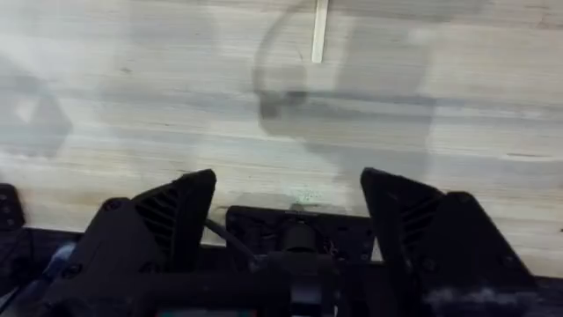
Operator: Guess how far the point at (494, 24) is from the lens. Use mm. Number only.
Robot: 331
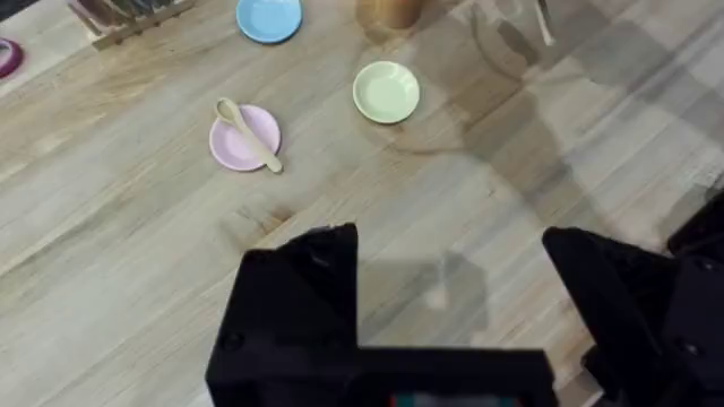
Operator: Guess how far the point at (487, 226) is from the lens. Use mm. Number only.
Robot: 470
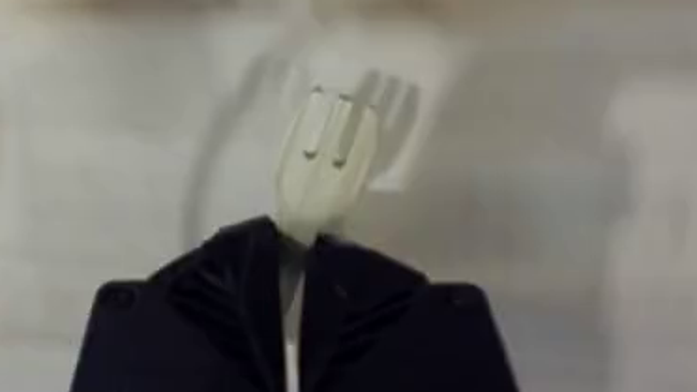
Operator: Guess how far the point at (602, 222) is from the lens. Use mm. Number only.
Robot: 268
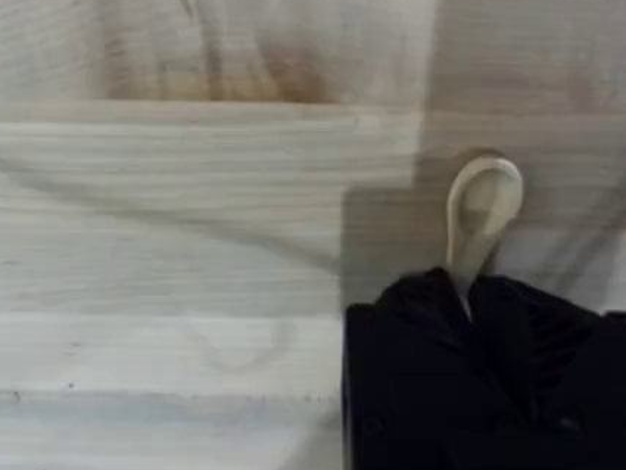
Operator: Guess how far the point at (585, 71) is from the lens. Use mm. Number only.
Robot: 172
